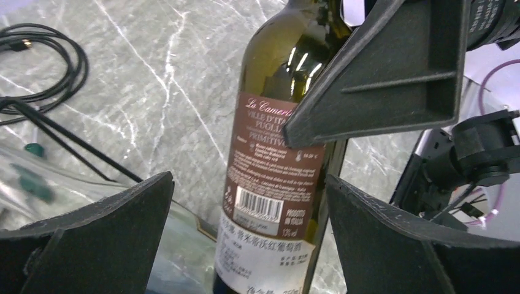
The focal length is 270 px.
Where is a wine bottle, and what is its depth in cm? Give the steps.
Position in the image: (275, 214)
Edges: (231, 140), (343, 156)
Size in the image = √((343 - 231)² + (156 - 140)²) = 113 px
Actual size ≈ 6.7 cm
Depth = focal length · actual size / size in the image = 270 · 6.7 / 113 = 16.0 cm
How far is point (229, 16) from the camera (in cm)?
54.1
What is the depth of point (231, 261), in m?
0.17
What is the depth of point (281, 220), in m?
0.15
